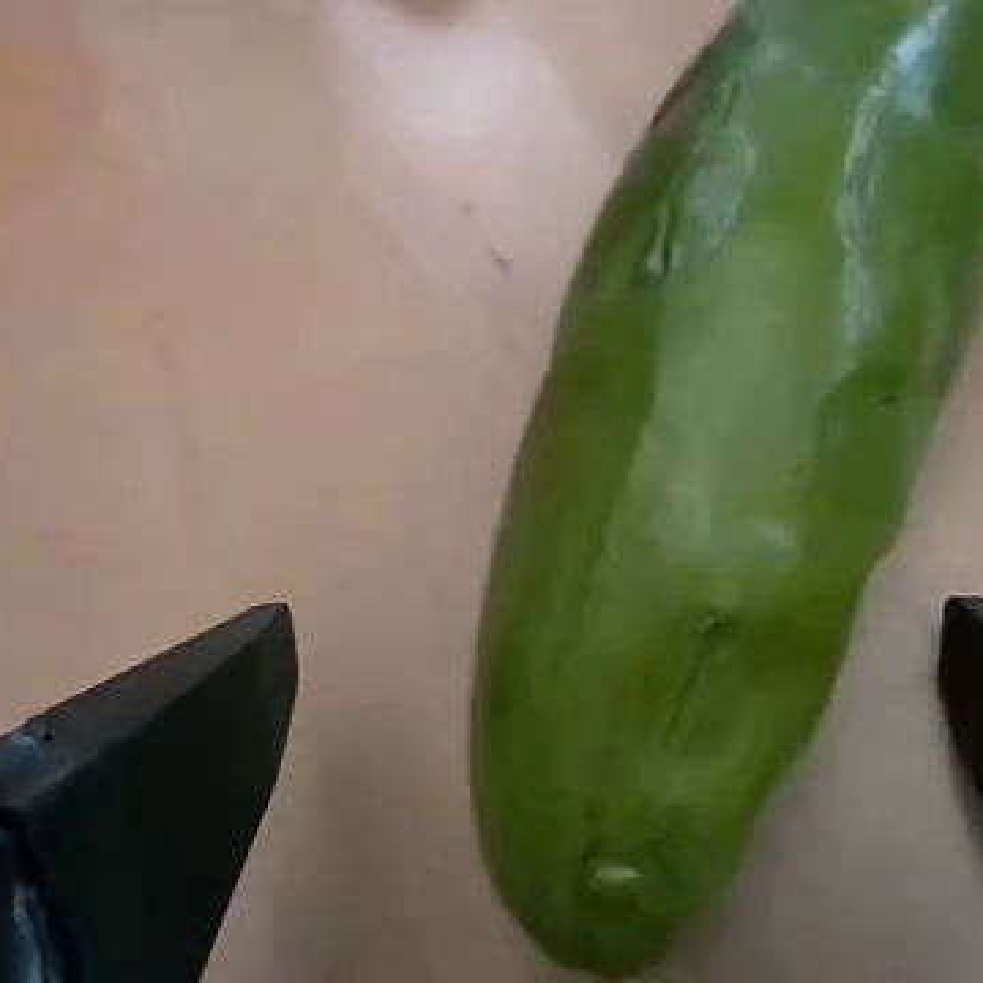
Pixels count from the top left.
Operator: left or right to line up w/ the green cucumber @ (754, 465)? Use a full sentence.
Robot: To line up with the green cucumber @ (754, 465), the gripper must shift right.
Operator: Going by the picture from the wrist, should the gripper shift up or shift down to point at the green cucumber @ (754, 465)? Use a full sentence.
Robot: In my own camera frame, to point at the green cucumber @ (754, 465) I have to go up.
